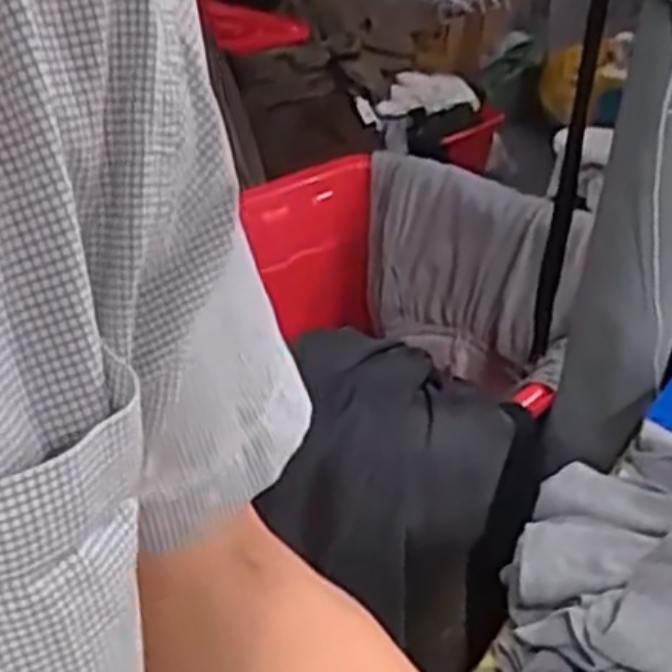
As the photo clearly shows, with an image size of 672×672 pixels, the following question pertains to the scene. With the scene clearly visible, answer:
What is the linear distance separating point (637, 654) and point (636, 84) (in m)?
0.562

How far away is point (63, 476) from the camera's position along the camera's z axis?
22.1 centimetres

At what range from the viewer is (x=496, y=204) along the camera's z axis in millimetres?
1769

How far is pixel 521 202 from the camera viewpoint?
173.8 centimetres

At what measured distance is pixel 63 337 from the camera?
0.230 m

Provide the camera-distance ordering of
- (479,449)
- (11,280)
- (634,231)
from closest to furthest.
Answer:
(11,280) < (634,231) < (479,449)

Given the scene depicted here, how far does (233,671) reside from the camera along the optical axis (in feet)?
1.128

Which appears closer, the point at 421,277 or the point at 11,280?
the point at 11,280

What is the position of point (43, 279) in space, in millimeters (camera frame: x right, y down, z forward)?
(-65, -12, 225)

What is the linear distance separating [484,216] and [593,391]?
81.6cm

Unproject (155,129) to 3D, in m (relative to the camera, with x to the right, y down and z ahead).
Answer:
(-0.045, -0.051, 0.253)

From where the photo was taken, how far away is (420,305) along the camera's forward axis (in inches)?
71.86

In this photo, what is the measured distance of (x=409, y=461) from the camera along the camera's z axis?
100.6cm

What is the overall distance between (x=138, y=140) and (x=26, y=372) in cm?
6.5

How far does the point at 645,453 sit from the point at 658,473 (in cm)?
2.6

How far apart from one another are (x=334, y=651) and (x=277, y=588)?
0.031 m

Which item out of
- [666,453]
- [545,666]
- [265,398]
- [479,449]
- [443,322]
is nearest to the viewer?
[265,398]

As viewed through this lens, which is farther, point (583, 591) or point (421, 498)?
point (421, 498)

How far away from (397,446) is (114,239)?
79.5 centimetres

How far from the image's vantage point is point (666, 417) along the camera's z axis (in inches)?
35.60

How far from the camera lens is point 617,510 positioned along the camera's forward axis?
0.757 meters

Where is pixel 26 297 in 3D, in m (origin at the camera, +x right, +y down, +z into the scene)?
(-0.069, -0.008, 0.224)
